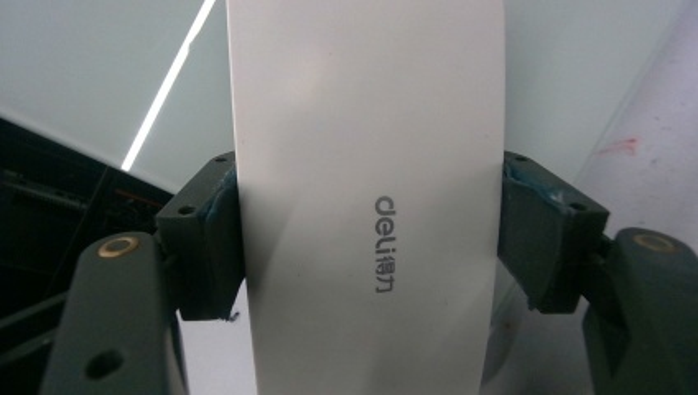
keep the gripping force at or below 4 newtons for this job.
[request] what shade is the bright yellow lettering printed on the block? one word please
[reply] grey
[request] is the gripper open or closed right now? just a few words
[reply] closed around an object
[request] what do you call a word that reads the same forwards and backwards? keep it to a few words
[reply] a palindrome
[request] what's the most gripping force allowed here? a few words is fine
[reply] 4 newtons
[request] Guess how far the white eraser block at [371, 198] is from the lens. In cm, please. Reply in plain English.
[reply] About 8.9 cm from the camera.
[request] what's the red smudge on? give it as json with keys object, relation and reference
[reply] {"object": "red smudge", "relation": "on", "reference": "pale surface"}
